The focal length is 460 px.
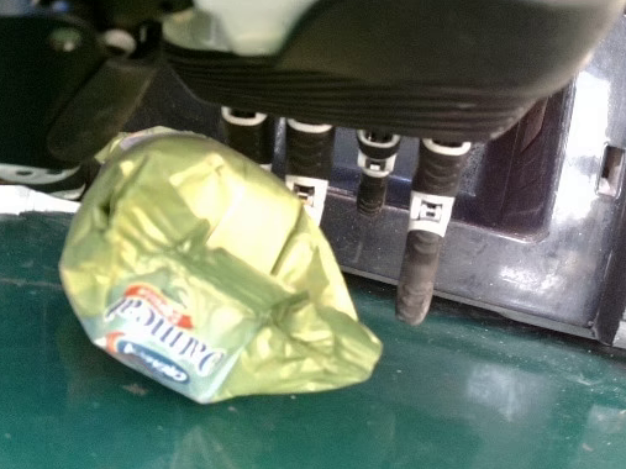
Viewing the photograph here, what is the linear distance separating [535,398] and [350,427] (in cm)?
7.1

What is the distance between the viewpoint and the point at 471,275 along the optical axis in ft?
0.688

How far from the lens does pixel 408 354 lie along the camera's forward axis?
0.504ft

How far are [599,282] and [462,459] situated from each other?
0.145 metres

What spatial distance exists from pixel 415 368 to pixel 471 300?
0.082m

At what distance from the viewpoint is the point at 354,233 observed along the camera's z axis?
22.7 cm

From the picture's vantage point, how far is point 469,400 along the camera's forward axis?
122 millimetres

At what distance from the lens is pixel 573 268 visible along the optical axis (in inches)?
7.61

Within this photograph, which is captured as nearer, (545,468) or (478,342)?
(545,468)

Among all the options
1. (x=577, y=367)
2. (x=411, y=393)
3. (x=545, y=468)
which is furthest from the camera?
(x=577, y=367)

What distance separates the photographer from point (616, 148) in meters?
0.185

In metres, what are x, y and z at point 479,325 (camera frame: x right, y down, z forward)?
(0.081, 0.045, 0.213)

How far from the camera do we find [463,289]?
21.1 centimetres

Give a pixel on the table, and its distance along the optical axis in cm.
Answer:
[469,467], 8.6 cm

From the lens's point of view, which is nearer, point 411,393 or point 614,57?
point 411,393

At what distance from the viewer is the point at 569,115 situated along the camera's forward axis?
193 millimetres

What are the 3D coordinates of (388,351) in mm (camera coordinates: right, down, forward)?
(25, 40, 154)

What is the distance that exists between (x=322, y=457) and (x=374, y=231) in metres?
0.151
